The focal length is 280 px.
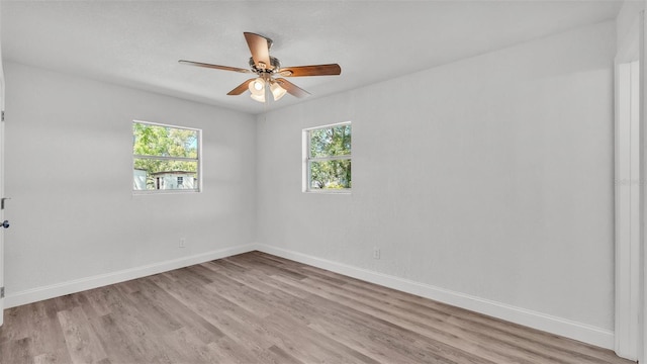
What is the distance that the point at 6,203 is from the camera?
2822 mm

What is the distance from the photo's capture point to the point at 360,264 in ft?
12.1

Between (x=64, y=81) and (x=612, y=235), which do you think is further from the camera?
(x=64, y=81)

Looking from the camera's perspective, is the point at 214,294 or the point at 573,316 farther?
the point at 214,294

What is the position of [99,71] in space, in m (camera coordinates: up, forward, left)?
(1.20, 3.08, 2.43)

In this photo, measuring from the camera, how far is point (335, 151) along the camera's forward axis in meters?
4.14

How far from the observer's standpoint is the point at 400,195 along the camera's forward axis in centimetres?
330

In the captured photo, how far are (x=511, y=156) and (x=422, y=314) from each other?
1.67 m

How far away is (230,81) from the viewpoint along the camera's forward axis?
3.40 m

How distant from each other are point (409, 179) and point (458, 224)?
0.70 meters

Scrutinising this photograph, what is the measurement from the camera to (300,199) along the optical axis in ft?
14.5

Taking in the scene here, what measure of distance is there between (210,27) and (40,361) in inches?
107

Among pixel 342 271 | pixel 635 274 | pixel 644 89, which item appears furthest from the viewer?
pixel 342 271

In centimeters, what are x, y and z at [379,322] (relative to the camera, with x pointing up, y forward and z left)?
(-126, 255, -51)

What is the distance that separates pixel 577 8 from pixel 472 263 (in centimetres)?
219

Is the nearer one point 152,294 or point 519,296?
point 519,296

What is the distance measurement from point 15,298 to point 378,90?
4460 millimetres

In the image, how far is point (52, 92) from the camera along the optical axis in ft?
10.1

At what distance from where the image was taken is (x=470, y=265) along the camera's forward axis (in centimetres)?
279

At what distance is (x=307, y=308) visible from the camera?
9.25ft

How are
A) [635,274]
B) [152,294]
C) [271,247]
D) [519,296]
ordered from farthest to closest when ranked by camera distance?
1. [271,247]
2. [152,294]
3. [519,296]
4. [635,274]

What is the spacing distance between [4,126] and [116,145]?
0.95 metres

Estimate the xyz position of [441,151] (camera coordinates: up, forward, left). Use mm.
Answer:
(324, 2980, -1238)
